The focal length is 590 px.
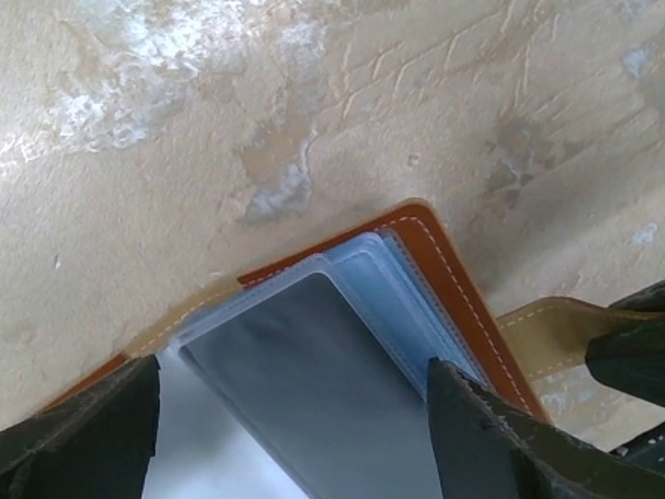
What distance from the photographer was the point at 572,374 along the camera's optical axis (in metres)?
0.20

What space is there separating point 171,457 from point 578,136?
0.516ft

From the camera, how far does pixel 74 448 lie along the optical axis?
3.67 inches

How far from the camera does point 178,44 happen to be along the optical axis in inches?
6.08

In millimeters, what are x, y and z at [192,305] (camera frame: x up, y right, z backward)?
(-17, -41, -173)

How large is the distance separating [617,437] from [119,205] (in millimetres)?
186

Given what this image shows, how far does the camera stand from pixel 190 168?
0.534 feet

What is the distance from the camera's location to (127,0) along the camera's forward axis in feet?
0.49

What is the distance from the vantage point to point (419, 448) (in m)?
0.17

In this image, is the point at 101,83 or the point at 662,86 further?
the point at 662,86

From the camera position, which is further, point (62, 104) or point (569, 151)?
point (569, 151)

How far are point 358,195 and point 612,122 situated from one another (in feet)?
0.26

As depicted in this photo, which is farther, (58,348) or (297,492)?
(297,492)

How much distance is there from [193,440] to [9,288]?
70mm

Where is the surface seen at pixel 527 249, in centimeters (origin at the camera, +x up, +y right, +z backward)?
(0.0, 6.1, -18.4)

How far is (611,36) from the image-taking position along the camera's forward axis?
171mm

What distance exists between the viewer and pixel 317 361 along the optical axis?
16.9 centimetres

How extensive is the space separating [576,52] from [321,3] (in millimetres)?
74

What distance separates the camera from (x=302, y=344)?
16.8 cm

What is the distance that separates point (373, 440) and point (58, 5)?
0.484 ft

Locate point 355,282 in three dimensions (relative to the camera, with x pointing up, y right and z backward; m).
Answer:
(-0.009, 0.006, -0.157)
